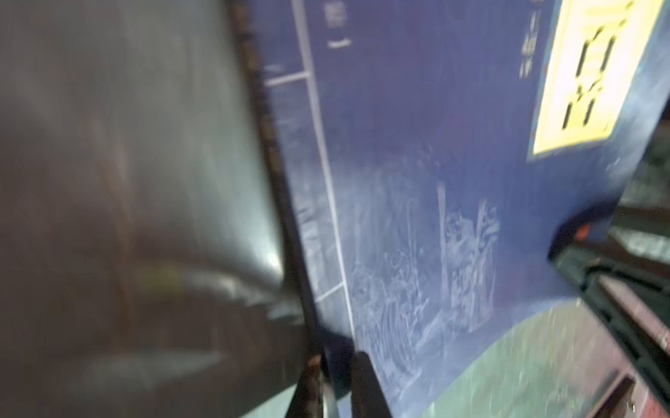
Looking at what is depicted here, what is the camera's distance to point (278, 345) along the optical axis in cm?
9.4

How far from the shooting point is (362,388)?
0.082 m

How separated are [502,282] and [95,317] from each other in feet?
0.429

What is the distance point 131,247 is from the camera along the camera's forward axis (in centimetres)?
6.6

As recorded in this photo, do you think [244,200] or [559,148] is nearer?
[244,200]

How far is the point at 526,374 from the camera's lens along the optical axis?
21.7 cm

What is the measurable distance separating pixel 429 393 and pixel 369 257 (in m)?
0.082

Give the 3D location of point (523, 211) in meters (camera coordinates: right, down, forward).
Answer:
(0.068, 0.000, 0.118)

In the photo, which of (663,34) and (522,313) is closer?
(663,34)

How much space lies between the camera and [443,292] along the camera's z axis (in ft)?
0.375

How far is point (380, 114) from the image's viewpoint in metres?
0.073

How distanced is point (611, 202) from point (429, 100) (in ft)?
0.370

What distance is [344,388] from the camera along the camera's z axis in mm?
106

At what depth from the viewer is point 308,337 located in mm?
100

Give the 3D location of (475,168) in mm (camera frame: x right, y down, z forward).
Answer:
(42, -12, 97)

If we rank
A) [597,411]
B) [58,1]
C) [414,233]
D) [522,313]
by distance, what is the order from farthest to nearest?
[597,411] → [522,313] → [414,233] → [58,1]

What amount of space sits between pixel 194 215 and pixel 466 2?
0.245 feet

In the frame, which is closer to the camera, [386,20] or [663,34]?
[386,20]

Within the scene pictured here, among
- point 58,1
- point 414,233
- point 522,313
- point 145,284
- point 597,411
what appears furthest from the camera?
point 597,411

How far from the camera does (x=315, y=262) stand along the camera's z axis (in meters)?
0.084

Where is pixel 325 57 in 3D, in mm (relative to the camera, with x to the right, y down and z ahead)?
(-2, -28, 62)

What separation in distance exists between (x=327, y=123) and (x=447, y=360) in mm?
110

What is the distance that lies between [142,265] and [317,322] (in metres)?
0.046
